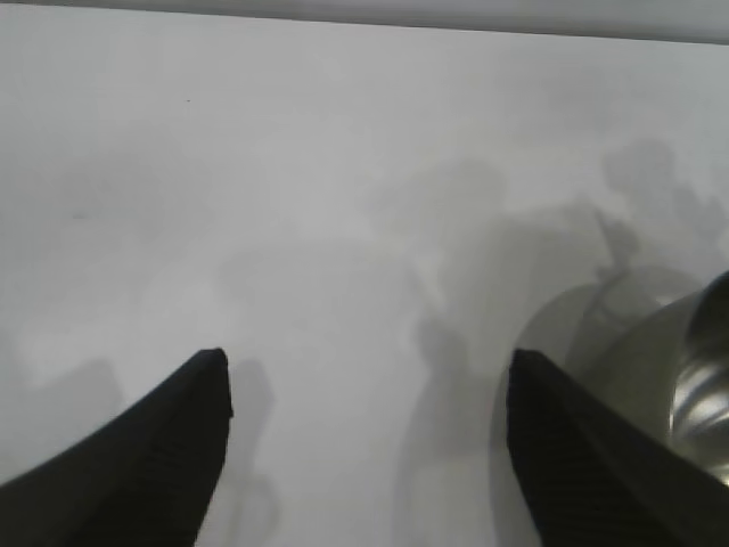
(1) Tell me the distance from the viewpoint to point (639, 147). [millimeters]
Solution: around 428 mm
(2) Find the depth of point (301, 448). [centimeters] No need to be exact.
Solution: around 25 cm
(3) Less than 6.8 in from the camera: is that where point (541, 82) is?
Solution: nope
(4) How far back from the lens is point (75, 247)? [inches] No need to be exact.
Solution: around 9 in
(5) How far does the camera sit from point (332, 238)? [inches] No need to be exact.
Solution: around 11 in
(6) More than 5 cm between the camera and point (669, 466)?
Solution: yep
